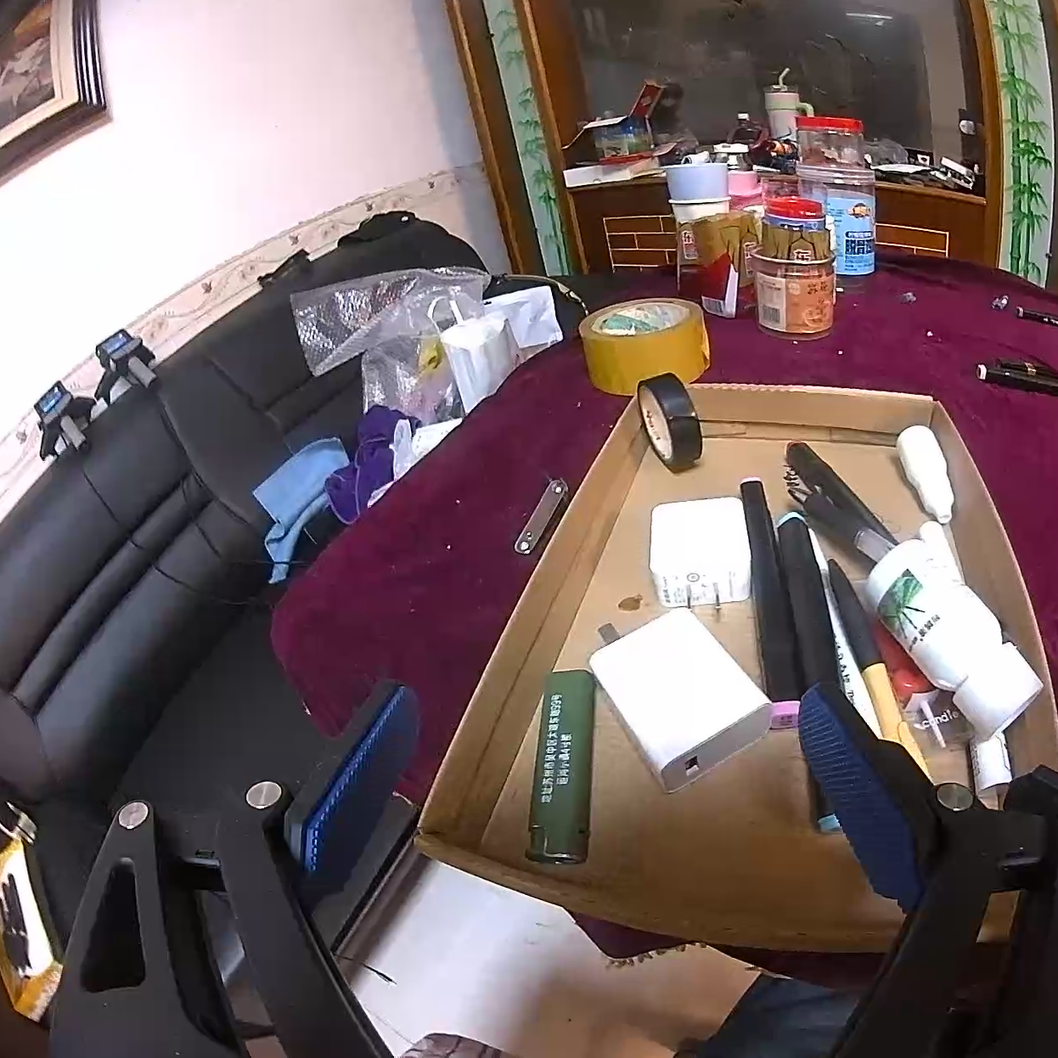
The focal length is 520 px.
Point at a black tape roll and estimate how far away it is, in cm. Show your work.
Position in the image: (665, 400)
Edge pixels: (655, 376), (686, 469)
Span in the image = sqrt((686 - 655)^2 + (469 - 376)^2) = 98 px
Physical span ≈ 5.9 cm
Depth = focal length * physical span / span in the image = 520 * 5.9 / 98 = 31.3 cm
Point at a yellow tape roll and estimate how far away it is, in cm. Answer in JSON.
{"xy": [641, 339], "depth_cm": 38.9}
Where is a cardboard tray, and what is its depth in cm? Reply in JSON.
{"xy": [722, 860], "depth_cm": 15.1}
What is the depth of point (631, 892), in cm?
14.8
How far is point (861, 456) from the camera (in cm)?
30.5
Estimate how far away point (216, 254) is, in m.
0.876
